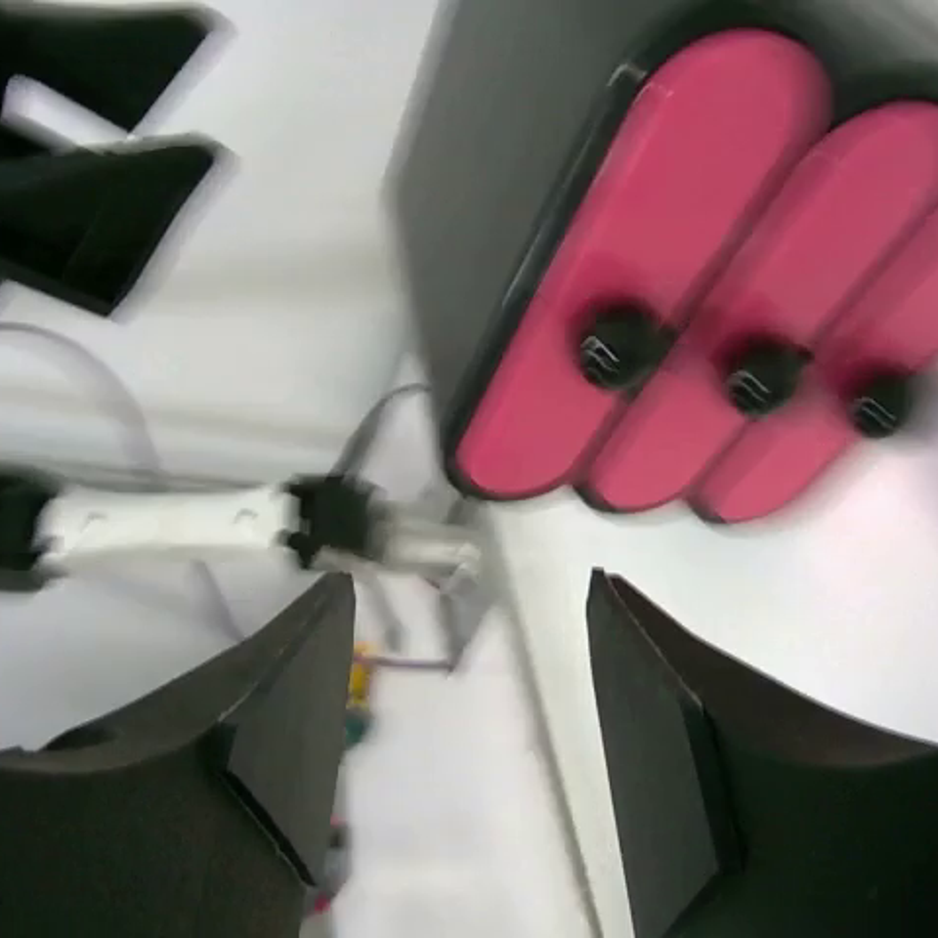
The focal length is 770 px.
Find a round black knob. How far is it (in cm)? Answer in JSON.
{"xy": [620, 341], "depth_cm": 22.3}
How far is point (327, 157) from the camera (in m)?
0.794
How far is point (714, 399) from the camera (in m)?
0.276
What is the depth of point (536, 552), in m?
0.604
